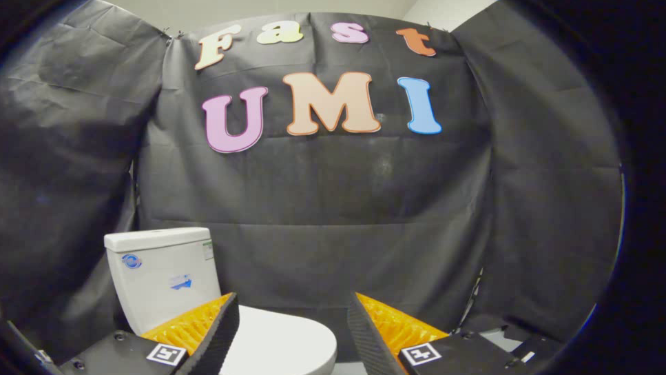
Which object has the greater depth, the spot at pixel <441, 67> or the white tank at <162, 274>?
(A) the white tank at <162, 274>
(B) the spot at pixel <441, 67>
B

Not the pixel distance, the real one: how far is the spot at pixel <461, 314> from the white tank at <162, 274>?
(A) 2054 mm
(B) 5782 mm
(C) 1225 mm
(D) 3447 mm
C

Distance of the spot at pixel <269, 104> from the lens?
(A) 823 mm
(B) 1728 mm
A

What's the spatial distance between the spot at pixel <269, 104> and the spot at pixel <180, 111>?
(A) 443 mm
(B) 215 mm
A

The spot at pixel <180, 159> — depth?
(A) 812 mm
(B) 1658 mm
A

